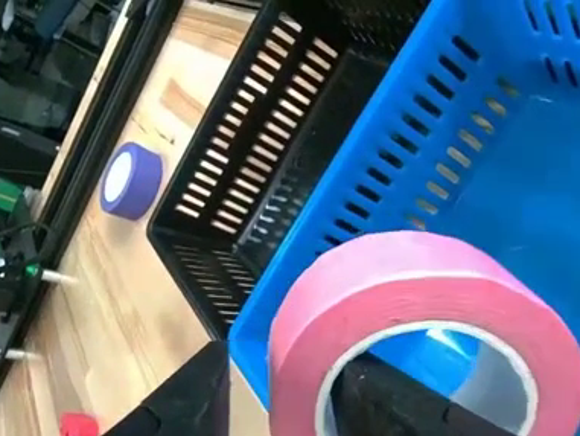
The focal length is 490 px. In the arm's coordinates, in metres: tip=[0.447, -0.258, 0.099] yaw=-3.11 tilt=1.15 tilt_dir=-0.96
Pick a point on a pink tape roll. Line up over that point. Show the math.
Pink tape roll: at (404, 281)
Spot straight below the gripper: (494, 423)
Error right in the image ~ 0.034 m (measured in the arm's xy plane; from this camera angle, the point appears left of the landing spot)
Error up in the image ~ 0.003 m
Image right, in the arm's axes = (cos(yaw), sin(yaw)) = (cos(-3.11), sin(-3.11)) = (-1.000, -0.032)
Image up, in the arm's axes = (-sin(yaw), cos(yaw)) = (0.032, -1.000)
Move = error right * image right + error up * image up = 0.034 * (-1.000, -0.032) + 0.003 * (0.032, -1.000) = (-0.034, -0.004) m
New position = tip + move = (0.447, -0.258) + (-0.034, -0.004) = (0.413, -0.262) m
Distance to move = sqrt((-0.034)**2 + (-0.004)**2) = 0.034 m
Lined up already (within 0.02 m)? 0.034 >= 0.02, so no
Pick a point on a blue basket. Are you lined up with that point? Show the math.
Blue basket: at (532, 139)
Spot straight below the gripper: (494, 423)
Error right in the image ~ 0.041 m
Error up in the image ~ 0.090 m
Image right, in the arm's axes = (cos(yaw), sin(yaw)) = (cos(-3.11), sin(-3.11)) = (-1.000, -0.032)
Image up, in the arm's axes = (-sin(yaw), cos(yaw)) = (0.032, -1.000)
Move = error right * image right + error up * image up = 0.041 * (-1.000, -0.032) + 0.090 * (0.032, -1.000) = (-0.038, -0.091) m
New position = tip + move = (0.447, -0.258) + (-0.038, -0.091) = (0.409, -0.349) m
Distance to move = sqrt((-0.038)**2 + (-0.091)**2) = 0.099 m
Lined up (within 0.02 m)? 0.099 >= 0.02, so no
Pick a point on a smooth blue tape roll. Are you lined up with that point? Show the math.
Smooth blue tape roll: at (133, 174)
Spot straight below the gripper: (494, 423)
Error right in the image ~ -0.217 m
Error up in the image ~ 0.228 m
Image right, in the arm's axes = (cos(yaw), sin(yaw)) = (cos(-3.11), sin(-3.11)) = (-1.000, -0.032)
Image up, in the arm's axes = (-sin(yaw), cos(yaw)) = (0.032, -1.000)
Move = error right * image right + error up * image up = -0.217 * (-1.000, -0.032) + 0.228 * (0.032, -1.000) = (0.224, -0.221) m
New position = tip + move = (0.447, -0.258) + (0.224, -0.221) = (0.671, -0.479) m
Distance to move = sqrt(0.224**2 + (-0.221)**2) = 0.315 m
Lined up (within 0.02 m)? 0.315 >= 0.02, so no
